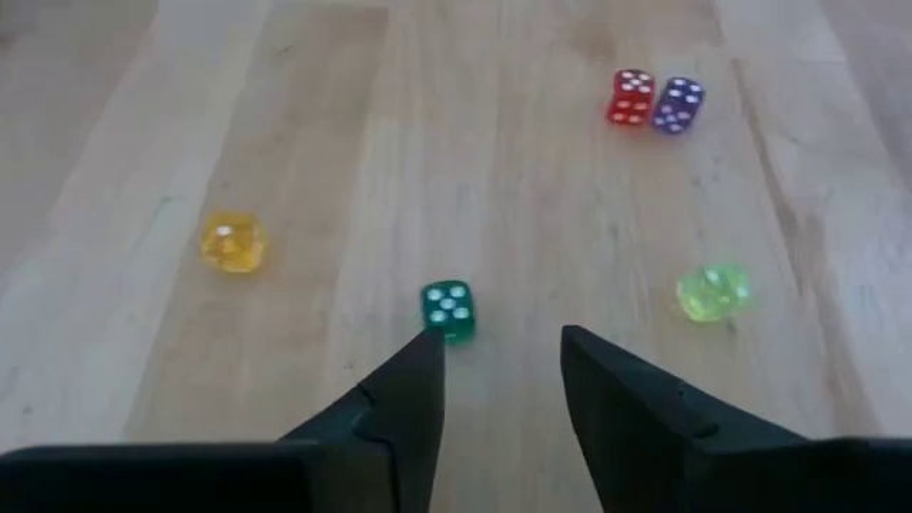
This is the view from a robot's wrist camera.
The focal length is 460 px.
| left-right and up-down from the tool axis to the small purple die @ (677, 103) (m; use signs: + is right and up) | (0.06, 0.05) |
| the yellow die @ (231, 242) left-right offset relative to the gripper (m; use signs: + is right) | -0.07 |
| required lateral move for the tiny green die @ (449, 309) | left |
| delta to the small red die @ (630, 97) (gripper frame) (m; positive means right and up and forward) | (0.05, 0.05, 0.07) |
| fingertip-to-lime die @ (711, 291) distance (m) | 0.06 |
